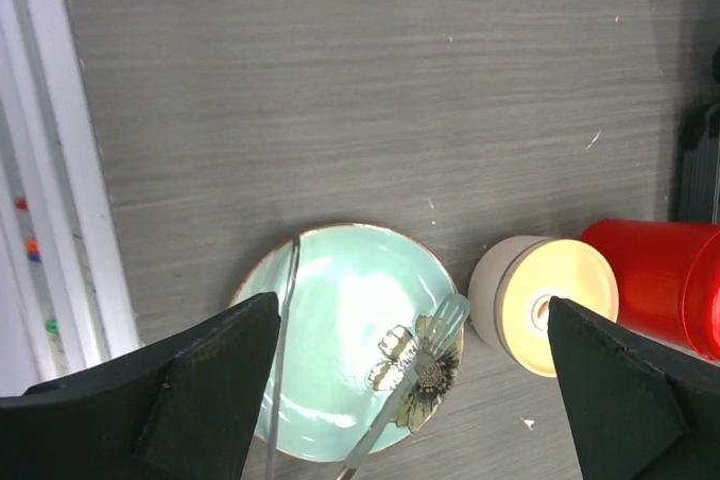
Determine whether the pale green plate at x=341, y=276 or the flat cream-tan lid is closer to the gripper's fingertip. pale green plate
